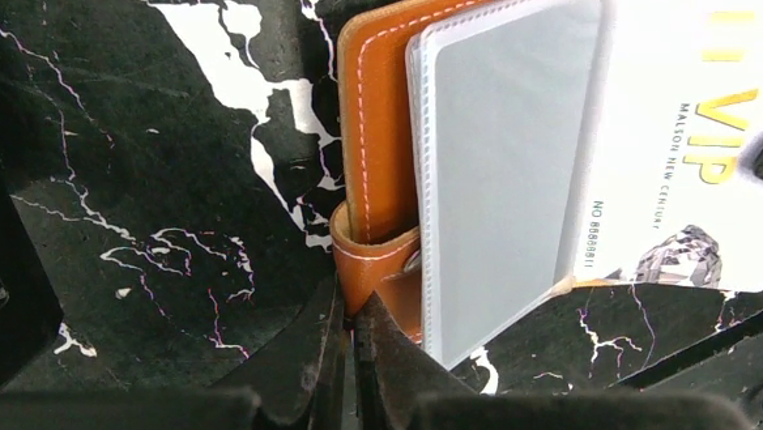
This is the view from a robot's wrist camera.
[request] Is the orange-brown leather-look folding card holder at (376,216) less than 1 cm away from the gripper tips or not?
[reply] No.
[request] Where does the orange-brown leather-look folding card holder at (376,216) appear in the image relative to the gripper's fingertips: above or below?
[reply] Above.
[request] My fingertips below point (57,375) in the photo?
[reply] No.
